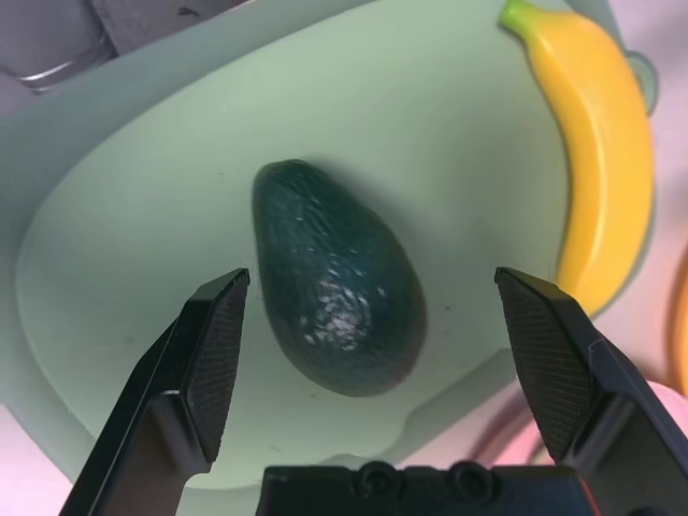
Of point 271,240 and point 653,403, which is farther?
point 271,240

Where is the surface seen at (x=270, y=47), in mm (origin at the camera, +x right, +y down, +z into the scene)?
(-27, -84, 169)

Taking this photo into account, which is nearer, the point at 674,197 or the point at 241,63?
the point at 241,63

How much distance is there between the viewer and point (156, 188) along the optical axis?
6.41 inches

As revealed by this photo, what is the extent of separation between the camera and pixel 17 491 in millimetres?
163

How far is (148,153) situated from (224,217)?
37 mm

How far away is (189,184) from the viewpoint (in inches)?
6.54

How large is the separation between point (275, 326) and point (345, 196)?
56 mm

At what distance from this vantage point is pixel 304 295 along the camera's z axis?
0.14 metres

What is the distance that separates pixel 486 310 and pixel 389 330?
0.274ft

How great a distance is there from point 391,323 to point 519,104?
0.430 ft

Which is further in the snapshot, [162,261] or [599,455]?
[162,261]

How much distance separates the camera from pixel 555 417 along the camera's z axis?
0.09m

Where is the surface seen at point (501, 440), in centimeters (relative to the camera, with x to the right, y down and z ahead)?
(8.5, 9.6, 21.9)

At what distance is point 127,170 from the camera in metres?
0.16

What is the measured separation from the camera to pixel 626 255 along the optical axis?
20.8cm

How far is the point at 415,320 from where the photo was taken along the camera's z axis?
0.505 feet

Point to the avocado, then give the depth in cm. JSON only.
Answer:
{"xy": [338, 285], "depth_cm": 14.1}
